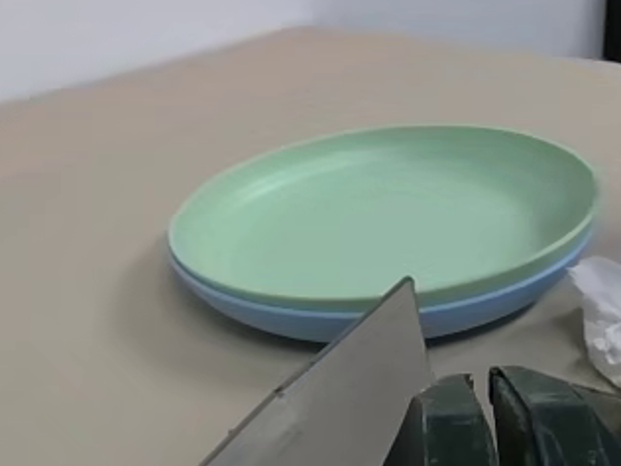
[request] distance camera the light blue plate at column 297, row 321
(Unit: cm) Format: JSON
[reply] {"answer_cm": 27.0}
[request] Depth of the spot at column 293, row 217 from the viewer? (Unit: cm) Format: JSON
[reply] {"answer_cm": 38.4}
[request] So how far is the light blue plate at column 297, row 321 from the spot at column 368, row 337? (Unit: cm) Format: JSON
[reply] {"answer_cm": 7.7}
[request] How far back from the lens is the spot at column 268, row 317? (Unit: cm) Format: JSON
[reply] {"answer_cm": 27.7}
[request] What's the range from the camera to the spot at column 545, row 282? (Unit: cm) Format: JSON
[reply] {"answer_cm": 27.8}
